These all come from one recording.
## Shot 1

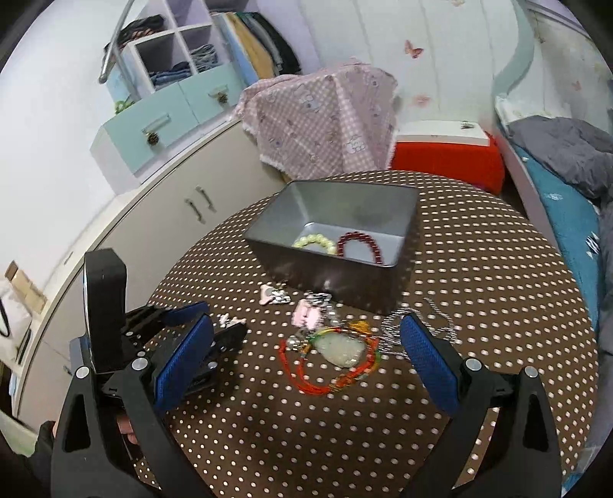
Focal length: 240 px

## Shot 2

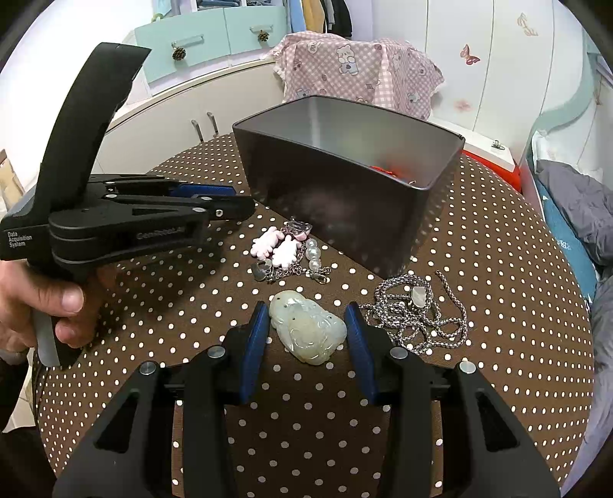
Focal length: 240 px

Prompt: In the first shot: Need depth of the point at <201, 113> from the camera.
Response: ~83.8 cm

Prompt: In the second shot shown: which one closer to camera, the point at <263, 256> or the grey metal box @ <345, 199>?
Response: the grey metal box @ <345, 199>

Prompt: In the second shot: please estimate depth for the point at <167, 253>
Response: ~16.5 cm

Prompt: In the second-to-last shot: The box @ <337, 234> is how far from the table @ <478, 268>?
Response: ~16.2 cm

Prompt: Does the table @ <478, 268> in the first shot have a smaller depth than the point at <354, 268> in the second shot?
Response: no

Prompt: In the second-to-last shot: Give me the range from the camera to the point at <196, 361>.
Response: ~8.6 cm

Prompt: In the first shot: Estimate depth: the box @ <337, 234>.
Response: ~27.4 cm

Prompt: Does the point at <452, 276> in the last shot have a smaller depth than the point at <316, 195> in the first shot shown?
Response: yes

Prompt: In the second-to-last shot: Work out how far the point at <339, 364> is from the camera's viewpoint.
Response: ~16.7 cm

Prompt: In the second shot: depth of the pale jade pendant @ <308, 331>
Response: ~10.9 cm

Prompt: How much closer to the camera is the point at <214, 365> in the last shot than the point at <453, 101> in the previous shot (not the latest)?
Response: 97.4 cm

